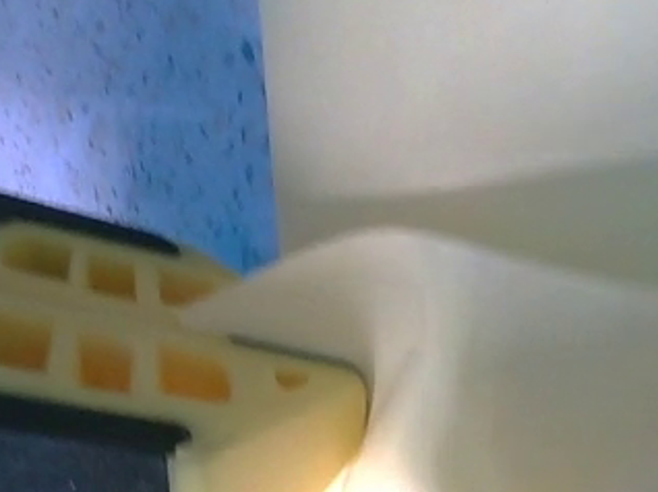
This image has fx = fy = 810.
What depth does the camera see the spot at (212,271) at?
A: 13.0 cm B: 23.0 cm C: 4.1 cm D: 7.3 cm
A
Say the depth of the spot at (541,98).
A: 10.2 cm B: 6.7 cm C: 15.5 cm
A
Find the distance between the spot at (454,476) and the spot at (613,7).
A: 3.4 cm B: 11.6 cm C: 6.3 cm D: 1.8 cm
C
Quick one: depth of the spot at (547,147)?
A: 16.3 cm B: 6.3 cm C: 10.1 cm
C
What's the z-distance of the spot at (454,476) from the camera?
A: 22.0 cm B: 11.1 cm C: 87.0 cm D: 43.8 cm
B
